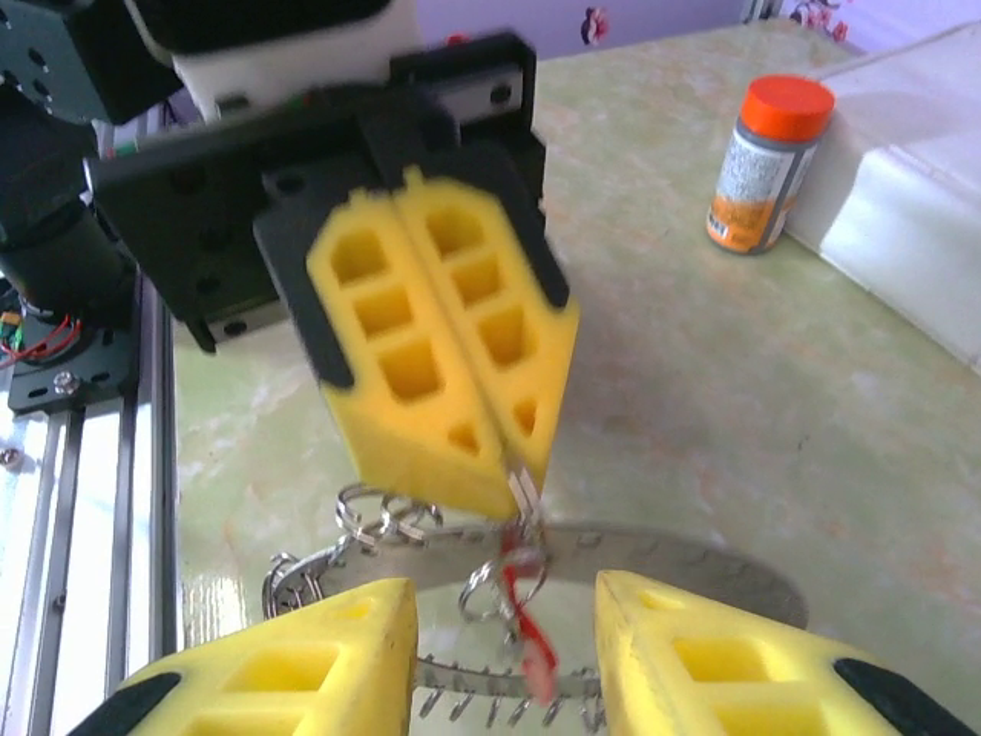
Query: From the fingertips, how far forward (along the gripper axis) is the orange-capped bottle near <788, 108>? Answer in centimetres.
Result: 32
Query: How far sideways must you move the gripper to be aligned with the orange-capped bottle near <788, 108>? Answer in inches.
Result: right by 7
